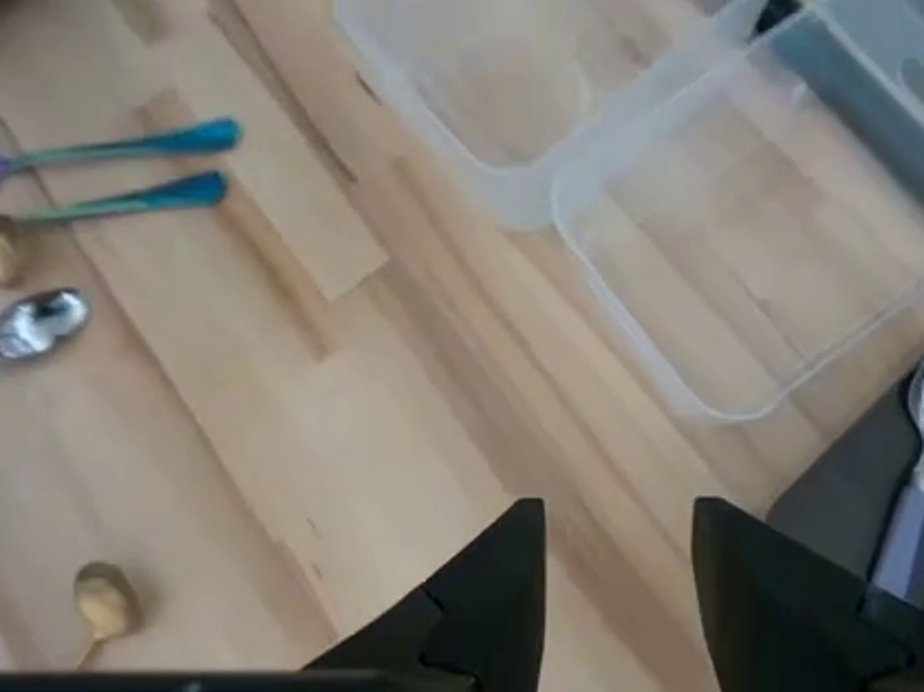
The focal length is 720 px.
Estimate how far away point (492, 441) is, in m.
0.371
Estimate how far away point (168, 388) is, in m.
0.383
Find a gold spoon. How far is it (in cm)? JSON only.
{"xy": [104, 593], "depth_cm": 34.5}
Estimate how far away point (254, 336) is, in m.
0.388
